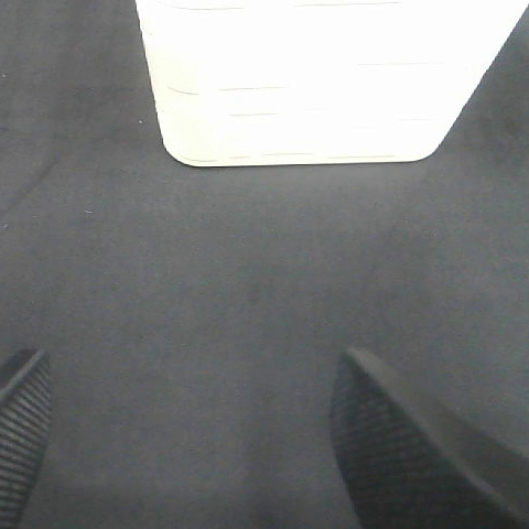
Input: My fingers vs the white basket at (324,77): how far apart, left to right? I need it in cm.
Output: About 8.8 centimeters right, I think.
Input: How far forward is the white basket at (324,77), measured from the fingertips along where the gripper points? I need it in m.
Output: Approximately 0.255 meters.
